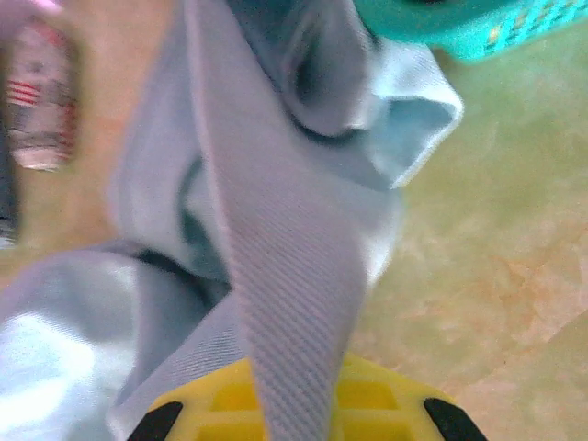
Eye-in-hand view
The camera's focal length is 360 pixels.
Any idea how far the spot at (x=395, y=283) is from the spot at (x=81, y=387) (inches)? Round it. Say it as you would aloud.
nine inches
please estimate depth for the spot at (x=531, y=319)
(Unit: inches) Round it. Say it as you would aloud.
eight inches
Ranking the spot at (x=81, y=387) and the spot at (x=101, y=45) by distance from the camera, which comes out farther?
the spot at (x=101, y=45)
